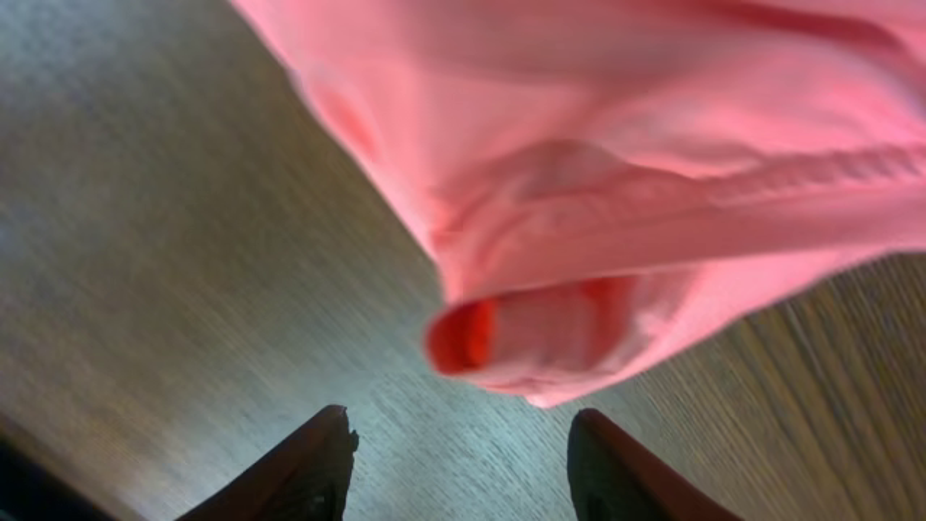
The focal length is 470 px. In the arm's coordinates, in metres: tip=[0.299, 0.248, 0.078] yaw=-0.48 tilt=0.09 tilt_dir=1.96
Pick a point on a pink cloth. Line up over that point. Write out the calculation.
Pink cloth: pixel (641, 159)
Spot straight below the gripper: (476, 266)
Gap right in the picture ≈ 0.049 m
Gap up in the picture ≈ 0.044 m
Picture right, in the arm's axes = (cos(yaw), sin(yaw)) = (cos(-0.48), sin(-0.48)) = (0.887, -0.462)
Picture up, in the arm's axes = (-sin(yaw), cos(yaw)) = (0.462, 0.887)
Move = gap right * picture right + gap up * picture up = 0.049 * (0.887, -0.462) + 0.044 * (0.462, 0.887) = (0.064, 0.016) m
Target = tip + move = (0.299, 0.248) + (0.064, 0.016) = (0.363, 0.264) m
Length of the move = sqrt(0.064^2 + 0.016^2) = 0.066 m
Lined up already (within 0.02 m)? 0.066 >= 0.02, so no
